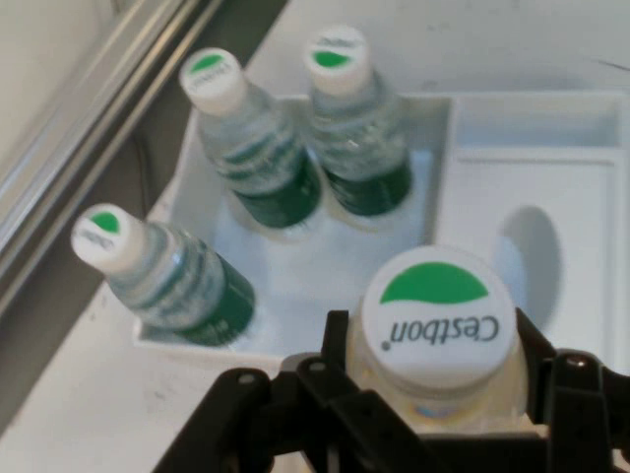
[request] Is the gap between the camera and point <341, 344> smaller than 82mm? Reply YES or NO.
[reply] NO
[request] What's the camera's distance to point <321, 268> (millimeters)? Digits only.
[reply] 472
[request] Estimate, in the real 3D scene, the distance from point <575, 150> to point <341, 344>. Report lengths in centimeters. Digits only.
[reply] 27.7
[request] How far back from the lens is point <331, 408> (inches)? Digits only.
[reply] 4.5
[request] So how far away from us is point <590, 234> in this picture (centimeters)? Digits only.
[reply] 35.5
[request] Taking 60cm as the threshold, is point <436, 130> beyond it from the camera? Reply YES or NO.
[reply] NO
